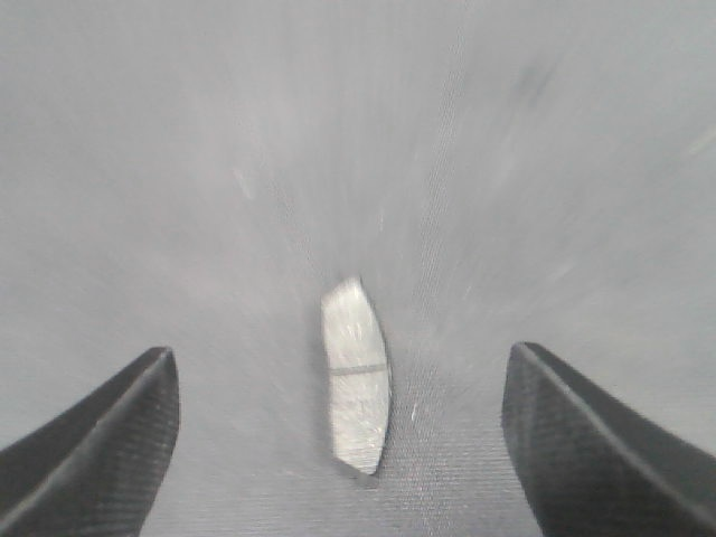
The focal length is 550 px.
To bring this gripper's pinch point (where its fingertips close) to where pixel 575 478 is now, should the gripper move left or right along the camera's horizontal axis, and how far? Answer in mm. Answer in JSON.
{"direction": "right", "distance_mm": 34}

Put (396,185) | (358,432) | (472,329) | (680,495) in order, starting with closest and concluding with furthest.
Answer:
(680,495), (358,432), (472,329), (396,185)

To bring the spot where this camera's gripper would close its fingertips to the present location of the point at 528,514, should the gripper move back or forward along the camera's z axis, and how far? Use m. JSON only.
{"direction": "back", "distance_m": 0.019}

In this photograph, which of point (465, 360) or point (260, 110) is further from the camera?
point (260, 110)

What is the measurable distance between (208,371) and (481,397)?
0.555ft

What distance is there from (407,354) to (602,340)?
11.8 centimetres

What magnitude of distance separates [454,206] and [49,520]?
0.33 metres

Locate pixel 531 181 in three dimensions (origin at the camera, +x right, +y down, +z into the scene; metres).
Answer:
(0.125, -0.041, 0.371)

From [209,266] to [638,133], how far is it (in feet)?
0.99

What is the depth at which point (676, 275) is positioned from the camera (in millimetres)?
347

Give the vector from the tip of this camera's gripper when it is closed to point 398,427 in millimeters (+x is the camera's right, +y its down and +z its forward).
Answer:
(32, 80, 211)

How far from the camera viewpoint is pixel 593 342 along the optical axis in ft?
1.11

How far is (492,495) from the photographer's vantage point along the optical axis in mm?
319

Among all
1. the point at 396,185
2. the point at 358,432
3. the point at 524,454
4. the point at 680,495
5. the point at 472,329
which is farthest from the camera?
the point at 396,185

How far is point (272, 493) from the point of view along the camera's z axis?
0.33 m

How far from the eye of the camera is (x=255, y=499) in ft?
1.07

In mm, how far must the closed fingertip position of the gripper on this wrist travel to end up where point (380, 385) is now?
214

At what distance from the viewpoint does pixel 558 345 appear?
0.34 metres

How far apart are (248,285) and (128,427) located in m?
0.28

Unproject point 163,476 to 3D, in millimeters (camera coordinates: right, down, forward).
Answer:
(-33, 42, 101)

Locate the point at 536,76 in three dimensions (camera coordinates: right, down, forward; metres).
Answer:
(0.135, -0.118, 0.393)

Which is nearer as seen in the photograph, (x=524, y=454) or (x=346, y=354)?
(x=524, y=454)

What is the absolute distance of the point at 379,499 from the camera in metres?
0.32

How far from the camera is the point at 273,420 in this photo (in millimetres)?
338

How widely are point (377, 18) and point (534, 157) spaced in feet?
0.51

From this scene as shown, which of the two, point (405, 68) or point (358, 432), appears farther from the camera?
point (405, 68)

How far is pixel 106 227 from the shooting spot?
0.38m
